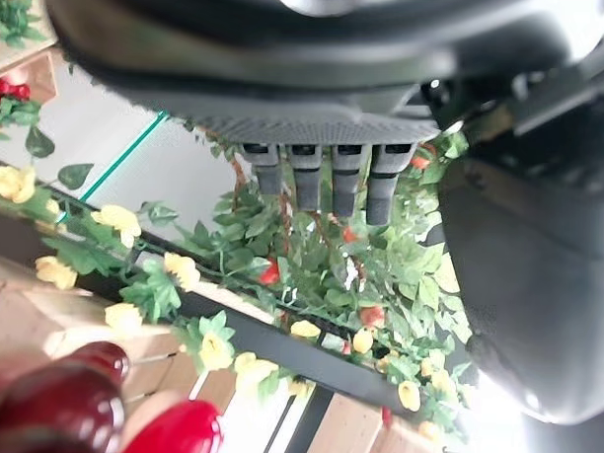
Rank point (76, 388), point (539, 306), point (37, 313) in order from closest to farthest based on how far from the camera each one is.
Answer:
point (539, 306), point (76, 388), point (37, 313)

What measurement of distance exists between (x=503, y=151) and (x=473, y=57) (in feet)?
0.083

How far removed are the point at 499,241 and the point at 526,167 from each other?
0.021 m

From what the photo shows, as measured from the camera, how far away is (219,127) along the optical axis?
0.068 meters

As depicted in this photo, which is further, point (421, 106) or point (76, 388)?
point (76, 388)

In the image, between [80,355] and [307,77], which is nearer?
[307,77]

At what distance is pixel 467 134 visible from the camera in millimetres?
68

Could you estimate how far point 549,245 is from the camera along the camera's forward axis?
6.4 centimetres

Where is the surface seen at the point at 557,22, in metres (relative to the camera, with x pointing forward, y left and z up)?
(0.045, -0.040, 0.032)

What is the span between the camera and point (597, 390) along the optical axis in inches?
3.19

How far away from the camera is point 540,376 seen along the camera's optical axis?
8.7 centimetres

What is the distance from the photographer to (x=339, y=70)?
51 millimetres

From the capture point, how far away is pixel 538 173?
5.9 cm

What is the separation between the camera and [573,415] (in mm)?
91

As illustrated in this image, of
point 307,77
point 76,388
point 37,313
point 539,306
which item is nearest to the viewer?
point 307,77

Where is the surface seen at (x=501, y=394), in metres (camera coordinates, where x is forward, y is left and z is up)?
(0.107, -0.077, -0.064)

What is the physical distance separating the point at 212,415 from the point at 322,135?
0.265 feet

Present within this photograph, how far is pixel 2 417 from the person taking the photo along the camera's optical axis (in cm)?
10.0

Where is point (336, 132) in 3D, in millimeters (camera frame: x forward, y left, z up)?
(71, -8, 22)

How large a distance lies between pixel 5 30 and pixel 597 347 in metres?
1.306

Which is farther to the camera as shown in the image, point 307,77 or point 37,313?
point 37,313

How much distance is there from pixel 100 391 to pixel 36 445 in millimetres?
24

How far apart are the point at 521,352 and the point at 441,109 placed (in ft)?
0.259
